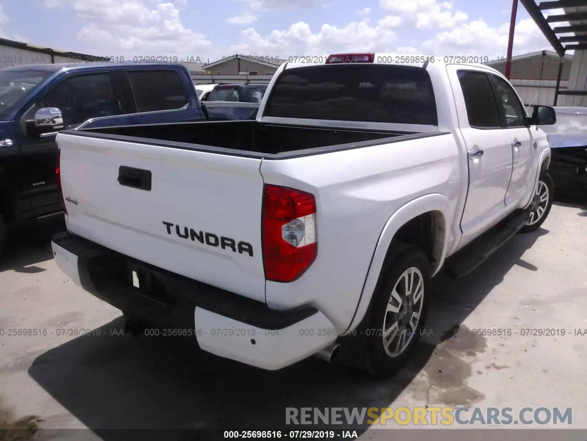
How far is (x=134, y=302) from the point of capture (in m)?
2.65

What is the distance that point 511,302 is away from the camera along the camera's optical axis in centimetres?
420

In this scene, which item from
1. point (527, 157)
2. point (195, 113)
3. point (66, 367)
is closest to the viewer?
point (66, 367)

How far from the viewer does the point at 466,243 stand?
393 centimetres

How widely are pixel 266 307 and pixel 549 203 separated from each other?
16.6 ft

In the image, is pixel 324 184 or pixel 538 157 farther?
pixel 538 157

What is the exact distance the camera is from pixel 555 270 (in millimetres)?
4922

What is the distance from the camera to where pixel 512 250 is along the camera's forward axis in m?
5.52

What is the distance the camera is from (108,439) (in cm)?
252

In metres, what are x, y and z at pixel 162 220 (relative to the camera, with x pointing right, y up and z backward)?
(-0.67, 0.00, -2.44)

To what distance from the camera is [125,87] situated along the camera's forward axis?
228 inches

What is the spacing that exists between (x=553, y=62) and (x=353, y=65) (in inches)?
941

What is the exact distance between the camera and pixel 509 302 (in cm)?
420

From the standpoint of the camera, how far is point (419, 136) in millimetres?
2934

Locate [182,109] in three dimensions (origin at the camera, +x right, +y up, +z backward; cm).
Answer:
(-147, 146, -634)

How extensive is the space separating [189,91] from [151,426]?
484cm

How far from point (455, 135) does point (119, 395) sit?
273cm

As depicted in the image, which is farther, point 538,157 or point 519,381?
point 538,157

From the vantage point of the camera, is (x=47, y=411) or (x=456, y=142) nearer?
(x=47, y=411)

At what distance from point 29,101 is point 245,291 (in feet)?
13.1

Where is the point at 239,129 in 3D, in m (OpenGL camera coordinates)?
(-0.46, 0.79, -4.14)

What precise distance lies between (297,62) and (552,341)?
9.80 ft

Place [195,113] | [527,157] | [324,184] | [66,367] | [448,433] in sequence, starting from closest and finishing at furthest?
[324,184] < [448,433] < [66,367] < [527,157] < [195,113]
